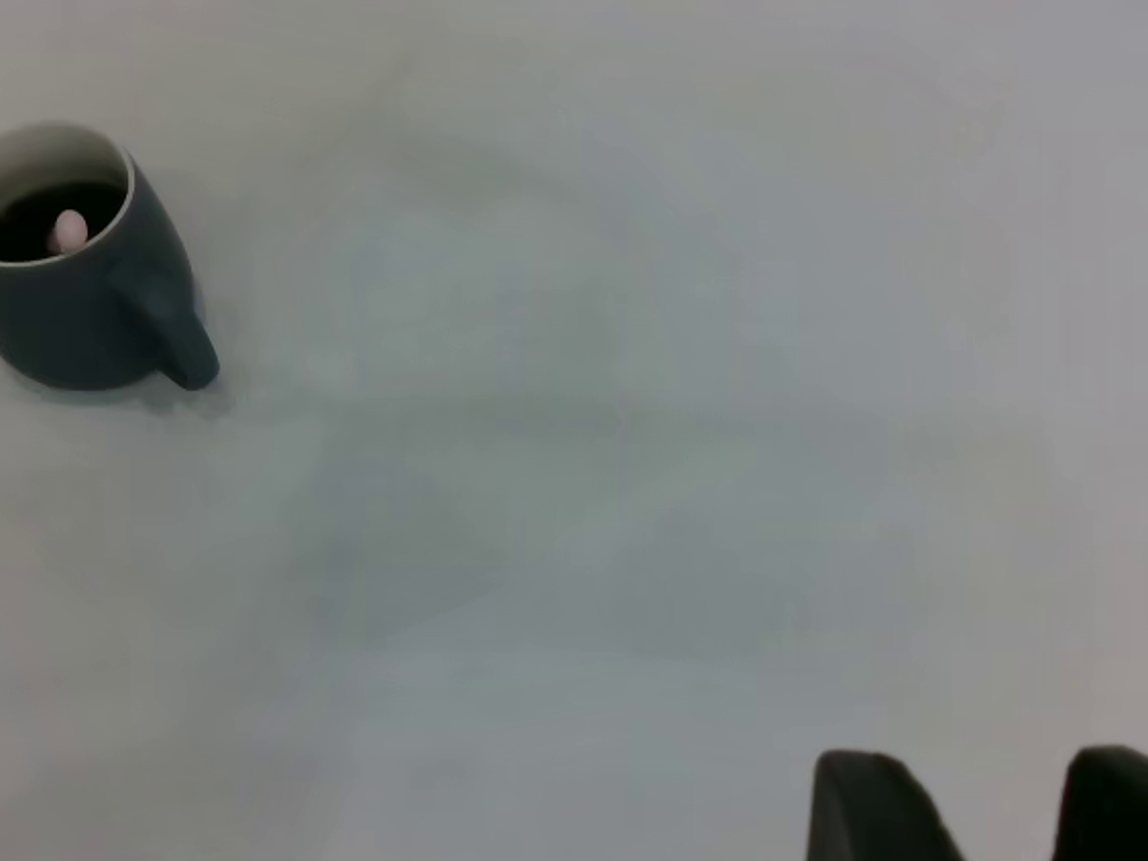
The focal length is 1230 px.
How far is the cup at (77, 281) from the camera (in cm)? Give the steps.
Physical span ≈ 12.2 cm
Edges: (12, 130), (122, 386)
Span in pixels = √((122 - 12)² + (386 - 130)²) = 279 px
Distance from the camera = focal length · physical span / span in pixels = 1230 · 12.2 / 279 = 53.8 cm
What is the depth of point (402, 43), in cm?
70.4
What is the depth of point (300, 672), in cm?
51.3
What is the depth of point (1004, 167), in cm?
66.2
